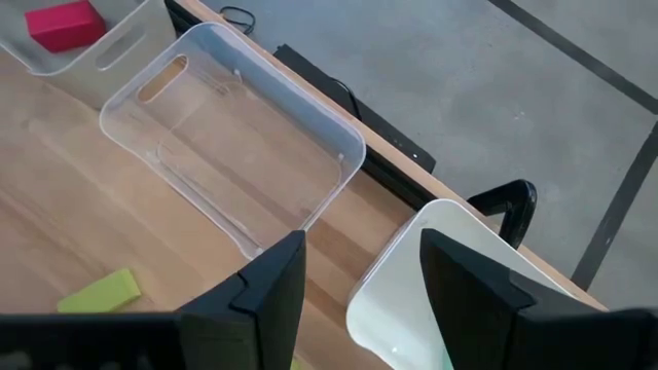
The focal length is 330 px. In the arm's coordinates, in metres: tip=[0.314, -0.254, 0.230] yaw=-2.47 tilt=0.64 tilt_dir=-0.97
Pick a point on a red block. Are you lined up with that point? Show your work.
Red block: pixel (65, 26)
Going straight down, the gripper lands at: (331, 268)
Gap right in the image ≈ -0.288 m
Gap up in the image ≈ 0.245 m
Image right, in the arm's axes = (cos(yaw), sin(yaw)) = (cos(-2.47), sin(-2.47)) = (-0.783, -0.622)
Image up, in the arm's axes = (-sin(yaw), cos(yaw)) = (0.622, -0.783)
Move = gap right × image right + gap up × image up = -0.288 × (-0.783, -0.622) + 0.245 × (0.622, -0.783) = (0.378, -0.013) m
Target = tip + move = (0.314, -0.254) + (0.378, -0.013) = (0.692, -0.267) m
Length of the move = √(0.378² + (-0.013)²) = 0.378 m
Lined up (within 0.02 m)? 0.378 ≥ 0.02, so no
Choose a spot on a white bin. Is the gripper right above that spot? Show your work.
White bin: pixel (89, 70)
Going straight down, the gripper lands at: (331, 268)
Gap right in the image ≈ -0.223 m
Gap up in the image ≈ 0.167 m
Image right, in the arm's axes = (cos(yaw), sin(yaw)) = (cos(-2.47), sin(-2.47)) = (-0.783, -0.622)
Image up, in the arm's axes = (-sin(yaw), cos(yaw)) = (0.622, -0.783)
Move = gap right × image right + gap up × image up = -0.223 × (-0.783, -0.622) + 0.167 × (0.622, -0.783) = (0.278, 0.008) m
Target = tip + move = (0.314, -0.254) + (0.278, 0.008) = (0.592, -0.246) m
Length of the move = √(0.278² + 0.008²) = 0.278 m
Lined up (within 0.02 m)? 0.278 ≥ 0.02, so no
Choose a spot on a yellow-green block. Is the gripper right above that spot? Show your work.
Yellow-green block: pixel (113, 292)
Going straight down, the gripper lands at: (331, 268)
Gap right in the image ≈ -0.201 m
Gap up in the image ≈ -0.024 m
Image right, in the arm's axes = (cos(yaw), sin(yaw)) = (cos(-2.47), sin(-2.47)) = (-0.783, -0.622)
Image up, in the arm's axes = (-sin(yaw), cos(yaw)) = (0.622, -0.783)
Move = gap right × image right + gap up × image up = -0.201 × (-0.783, -0.622) + (-0.024) × (0.622, -0.783) = (0.142, 0.144) m
Target = tip + move = (0.314, -0.254) + (0.142, 0.144) = (0.456, -0.110) m
Length of the move = √(0.142² + 0.144²) = 0.202 m
Lined up (within 0.02 m)? 0.202 ≥ 0.02, so no
